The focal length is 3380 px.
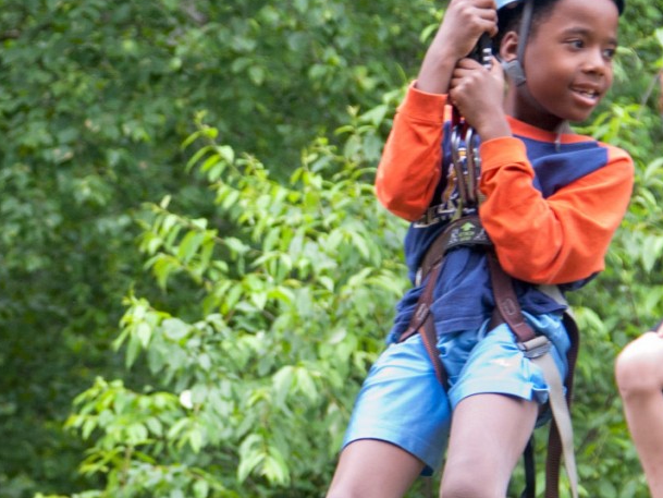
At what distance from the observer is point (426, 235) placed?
7131 mm

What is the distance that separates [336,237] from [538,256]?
513 cm

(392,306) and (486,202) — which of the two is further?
(392,306)

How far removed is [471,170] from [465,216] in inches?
6.3

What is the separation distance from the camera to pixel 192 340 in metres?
12.3

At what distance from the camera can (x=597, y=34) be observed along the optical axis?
7.10m

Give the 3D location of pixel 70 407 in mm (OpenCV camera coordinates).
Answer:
(-1604, 969, 20716)

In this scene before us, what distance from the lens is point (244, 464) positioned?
11.4 m

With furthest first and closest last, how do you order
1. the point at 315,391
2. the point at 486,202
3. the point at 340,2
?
1. the point at 340,2
2. the point at 315,391
3. the point at 486,202

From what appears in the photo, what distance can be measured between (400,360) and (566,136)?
75cm

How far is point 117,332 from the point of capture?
20.0m

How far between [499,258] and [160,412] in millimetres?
6363

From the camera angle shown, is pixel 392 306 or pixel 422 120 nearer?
pixel 422 120

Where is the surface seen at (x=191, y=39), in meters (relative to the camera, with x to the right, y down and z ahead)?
(-0.75, -1.12, 18.16)

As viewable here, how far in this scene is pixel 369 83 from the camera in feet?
54.8

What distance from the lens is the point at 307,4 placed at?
17.2 metres

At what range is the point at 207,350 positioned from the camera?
1245 cm

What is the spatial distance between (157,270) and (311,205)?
626 millimetres

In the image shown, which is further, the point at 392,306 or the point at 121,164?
the point at 121,164

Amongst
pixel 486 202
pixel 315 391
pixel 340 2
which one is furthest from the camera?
pixel 340 2

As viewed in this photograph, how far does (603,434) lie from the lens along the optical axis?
1292 centimetres

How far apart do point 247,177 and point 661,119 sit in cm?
281

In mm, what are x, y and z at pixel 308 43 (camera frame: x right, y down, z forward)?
(-120, -1077, 17698)
